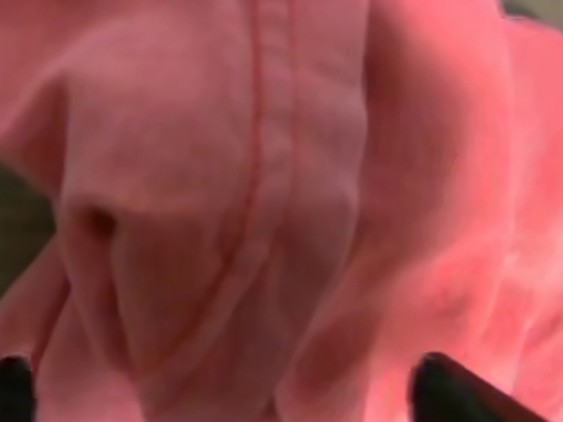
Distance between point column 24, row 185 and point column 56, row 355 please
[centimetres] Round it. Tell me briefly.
About 4 cm.
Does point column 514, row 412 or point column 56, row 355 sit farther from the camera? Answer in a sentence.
Point column 56, row 355 is farther.
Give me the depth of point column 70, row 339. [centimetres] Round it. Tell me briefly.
Estimated at 11 cm.
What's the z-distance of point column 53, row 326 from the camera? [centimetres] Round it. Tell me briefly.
11 cm, roughly.
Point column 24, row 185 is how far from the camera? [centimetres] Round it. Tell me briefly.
11 cm from the camera.
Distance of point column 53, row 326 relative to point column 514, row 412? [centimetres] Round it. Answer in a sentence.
I get 8 cm.
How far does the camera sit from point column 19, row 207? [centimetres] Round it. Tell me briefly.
About 11 cm from the camera.
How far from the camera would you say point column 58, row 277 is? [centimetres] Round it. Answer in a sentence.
The depth is 11 cm.
